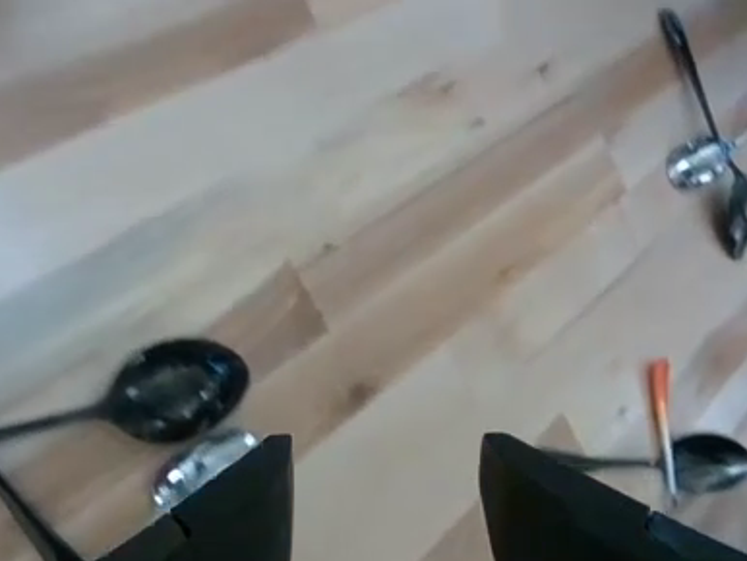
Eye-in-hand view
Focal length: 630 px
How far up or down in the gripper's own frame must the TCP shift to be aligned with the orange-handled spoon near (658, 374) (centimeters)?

11.0 down

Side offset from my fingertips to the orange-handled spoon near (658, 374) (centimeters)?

22.3 to the right

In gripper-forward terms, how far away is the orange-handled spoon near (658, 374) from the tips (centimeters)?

32.0

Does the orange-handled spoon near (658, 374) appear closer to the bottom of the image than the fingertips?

no

